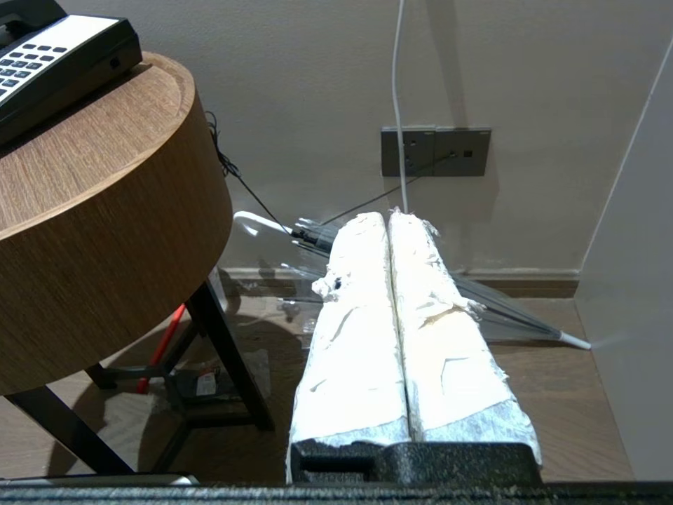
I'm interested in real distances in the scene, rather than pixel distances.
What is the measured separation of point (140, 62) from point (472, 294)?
0.664m

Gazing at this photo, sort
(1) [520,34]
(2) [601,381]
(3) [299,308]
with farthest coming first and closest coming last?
(3) [299,308], (2) [601,381], (1) [520,34]

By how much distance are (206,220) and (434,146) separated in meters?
0.421

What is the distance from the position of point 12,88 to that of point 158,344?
25.34 inches

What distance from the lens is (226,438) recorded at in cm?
81.2

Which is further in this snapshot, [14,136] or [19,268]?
[14,136]

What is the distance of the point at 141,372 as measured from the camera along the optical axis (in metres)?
0.896

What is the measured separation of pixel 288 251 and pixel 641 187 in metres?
0.640

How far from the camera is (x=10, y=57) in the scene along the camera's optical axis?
461mm

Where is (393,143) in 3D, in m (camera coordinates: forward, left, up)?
(0.737, -0.093, 0.178)

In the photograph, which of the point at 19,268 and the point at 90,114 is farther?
the point at 90,114

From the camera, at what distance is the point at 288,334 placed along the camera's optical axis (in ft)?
3.196

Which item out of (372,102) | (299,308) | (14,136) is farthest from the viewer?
(299,308)

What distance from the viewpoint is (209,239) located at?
1.543 ft

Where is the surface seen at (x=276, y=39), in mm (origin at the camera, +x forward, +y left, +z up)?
(636, 85, 300)

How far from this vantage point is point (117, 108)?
0.461m

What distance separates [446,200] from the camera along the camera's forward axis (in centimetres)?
81.7

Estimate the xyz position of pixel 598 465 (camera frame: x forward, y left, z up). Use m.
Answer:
(0.725, -0.435, -0.354)

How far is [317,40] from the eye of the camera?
632 mm

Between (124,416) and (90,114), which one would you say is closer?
(90,114)

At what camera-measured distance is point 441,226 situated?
34.43 inches

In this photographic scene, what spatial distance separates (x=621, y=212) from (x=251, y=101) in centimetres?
63.2

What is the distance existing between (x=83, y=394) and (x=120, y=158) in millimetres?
711
